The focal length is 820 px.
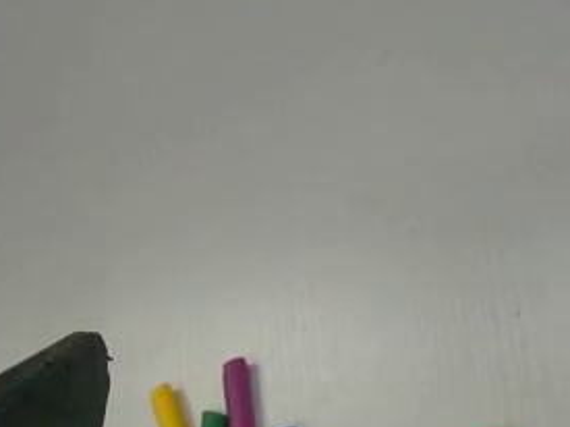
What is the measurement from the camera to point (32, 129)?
0.544m

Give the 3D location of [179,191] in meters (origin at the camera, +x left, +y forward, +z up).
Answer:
(0.059, 0.465, 0.012)

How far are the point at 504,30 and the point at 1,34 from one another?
1.201ft

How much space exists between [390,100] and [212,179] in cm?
10.8

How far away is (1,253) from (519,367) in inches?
12.86

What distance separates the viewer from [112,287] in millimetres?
460

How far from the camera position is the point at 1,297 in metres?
0.498

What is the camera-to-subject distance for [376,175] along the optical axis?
410 mm

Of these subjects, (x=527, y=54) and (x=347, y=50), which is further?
(x=347, y=50)

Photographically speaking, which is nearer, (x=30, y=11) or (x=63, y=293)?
(x=63, y=293)

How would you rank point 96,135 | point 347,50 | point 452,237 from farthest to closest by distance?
1. point 96,135
2. point 347,50
3. point 452,237

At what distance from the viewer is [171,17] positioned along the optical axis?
523mm

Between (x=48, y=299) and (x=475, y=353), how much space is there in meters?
0.255

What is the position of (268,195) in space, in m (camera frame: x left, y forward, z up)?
(0.008, 0.436, 0.009)

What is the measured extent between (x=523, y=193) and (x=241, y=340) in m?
0.156

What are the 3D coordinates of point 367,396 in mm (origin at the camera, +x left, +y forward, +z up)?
(-38, 367, -84)

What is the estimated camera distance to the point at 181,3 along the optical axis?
0.524 meters

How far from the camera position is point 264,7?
489mm

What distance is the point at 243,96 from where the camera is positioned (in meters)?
0.470

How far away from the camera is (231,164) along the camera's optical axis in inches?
17.92

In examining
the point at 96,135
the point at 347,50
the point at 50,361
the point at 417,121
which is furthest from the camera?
the point at 96,135

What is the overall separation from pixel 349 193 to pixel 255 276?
2.52 inches

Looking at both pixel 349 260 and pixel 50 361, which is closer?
pixel 50 361
